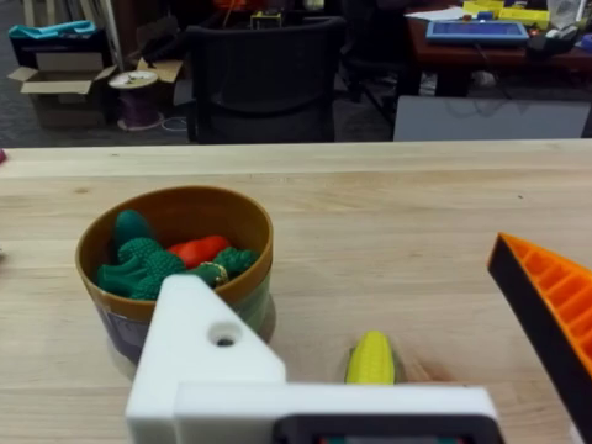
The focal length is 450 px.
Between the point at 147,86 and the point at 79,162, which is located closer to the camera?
the point at 79,162

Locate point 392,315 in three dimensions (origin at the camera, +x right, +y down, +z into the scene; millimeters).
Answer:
(85, 82, 396)

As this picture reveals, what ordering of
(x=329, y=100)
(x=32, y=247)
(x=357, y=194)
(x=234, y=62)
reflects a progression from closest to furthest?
(x=32, y=247) → (x=357, y=194) → (x=234, y=62) → (x=329, y=100)

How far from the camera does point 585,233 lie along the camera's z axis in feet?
1.613

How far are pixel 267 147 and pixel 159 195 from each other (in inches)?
12.09

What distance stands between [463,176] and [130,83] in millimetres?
2510

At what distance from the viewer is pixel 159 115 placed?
9.342 feet

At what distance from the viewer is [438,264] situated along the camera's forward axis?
45.1cm

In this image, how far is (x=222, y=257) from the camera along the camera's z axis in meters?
0.341

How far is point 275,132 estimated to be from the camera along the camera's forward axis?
1.514m

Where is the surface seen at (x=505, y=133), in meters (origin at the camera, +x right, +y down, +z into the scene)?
(0.698, -0.294, 1.528)

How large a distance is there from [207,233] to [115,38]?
9.817ft

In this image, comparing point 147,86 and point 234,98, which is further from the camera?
point 147,86

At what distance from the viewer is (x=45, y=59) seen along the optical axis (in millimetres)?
2859

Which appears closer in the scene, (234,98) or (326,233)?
(326,233)

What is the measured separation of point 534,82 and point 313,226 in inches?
52.02

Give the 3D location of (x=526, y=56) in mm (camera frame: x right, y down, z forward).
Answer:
(683, -493, 1364)

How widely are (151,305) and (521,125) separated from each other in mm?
1529

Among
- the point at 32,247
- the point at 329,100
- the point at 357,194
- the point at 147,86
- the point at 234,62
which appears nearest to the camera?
the point at 32,247

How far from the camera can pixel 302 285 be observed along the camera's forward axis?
426mm

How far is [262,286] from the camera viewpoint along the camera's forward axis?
1.072 feet

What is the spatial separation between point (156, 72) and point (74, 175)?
2.528 m

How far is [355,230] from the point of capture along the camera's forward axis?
49.7 cm
